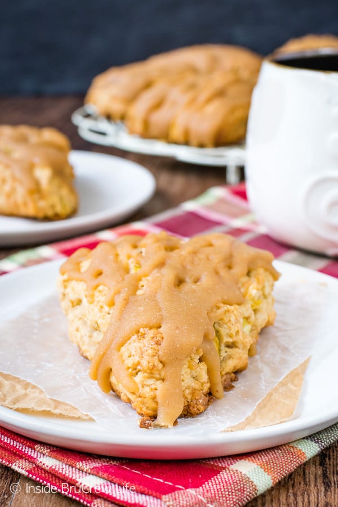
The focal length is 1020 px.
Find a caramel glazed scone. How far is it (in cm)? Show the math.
Pixel: (168, 317)
Edges: (70, 329), (272, 305)
Apparent span = √((272 − 70)² + (329 − 305)²) = 203 px
Physical span ≈ 8.8 cm
Distance = focal length × physical span / apparent span = 1020 × 8.8 / 203 = 44.2 cm
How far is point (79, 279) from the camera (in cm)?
45.9
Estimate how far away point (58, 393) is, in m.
0.43
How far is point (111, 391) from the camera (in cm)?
43.2
